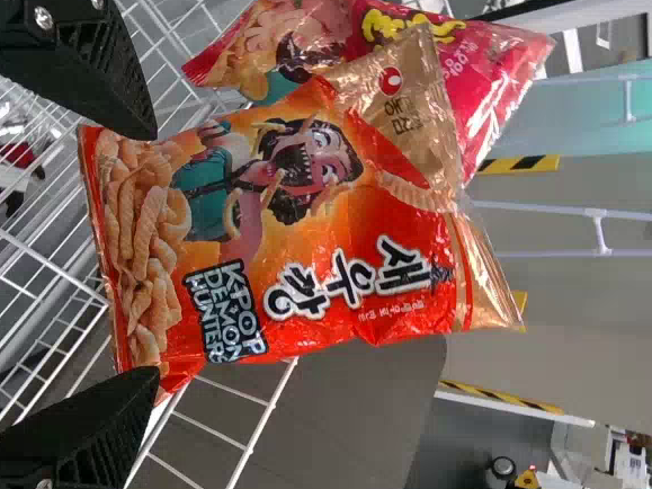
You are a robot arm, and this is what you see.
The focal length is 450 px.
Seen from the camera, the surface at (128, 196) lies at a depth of 24.0 centimetres.
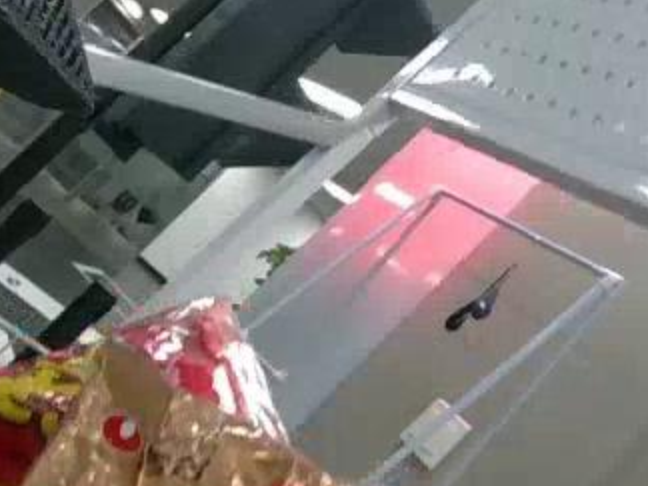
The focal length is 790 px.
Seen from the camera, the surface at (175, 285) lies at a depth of 46.4 centimetres.
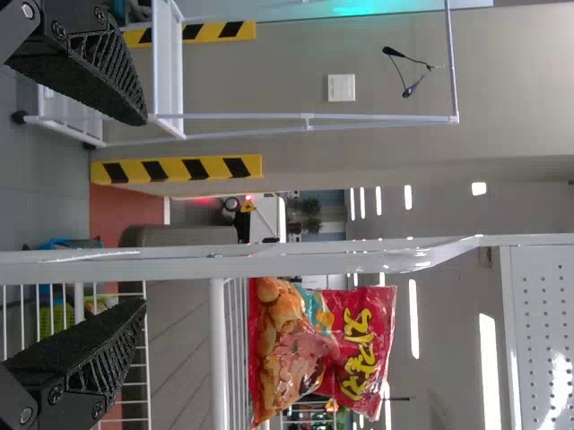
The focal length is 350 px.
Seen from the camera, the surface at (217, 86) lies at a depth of 168.0 centimetres.
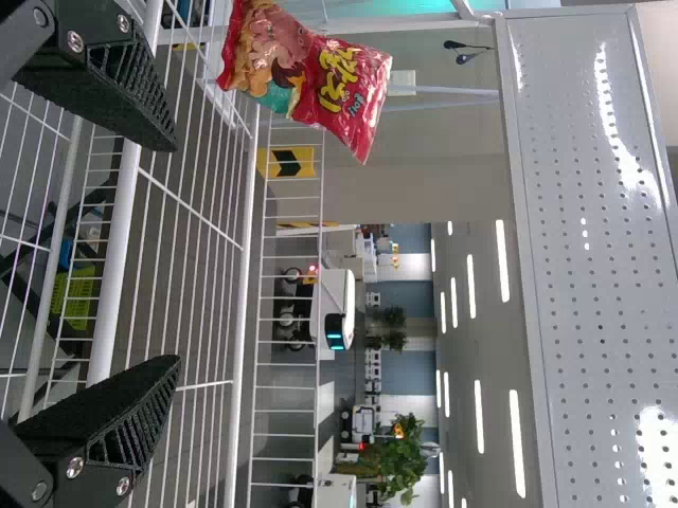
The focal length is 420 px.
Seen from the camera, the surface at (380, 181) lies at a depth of 186.3 centimetres.
